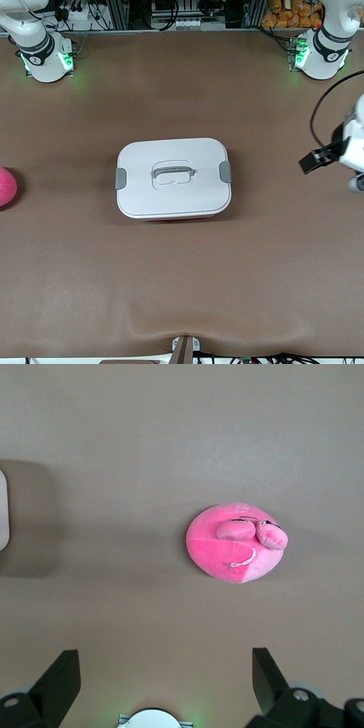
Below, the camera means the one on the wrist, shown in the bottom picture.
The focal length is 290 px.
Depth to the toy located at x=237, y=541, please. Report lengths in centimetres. 47.6 cm
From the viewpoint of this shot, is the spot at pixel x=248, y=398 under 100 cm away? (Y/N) Y
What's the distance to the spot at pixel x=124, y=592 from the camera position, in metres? 0.670 m
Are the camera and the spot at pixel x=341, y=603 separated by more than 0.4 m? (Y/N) Y
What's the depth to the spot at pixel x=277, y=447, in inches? 23.6 in
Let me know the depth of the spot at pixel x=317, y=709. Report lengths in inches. 3.8 in
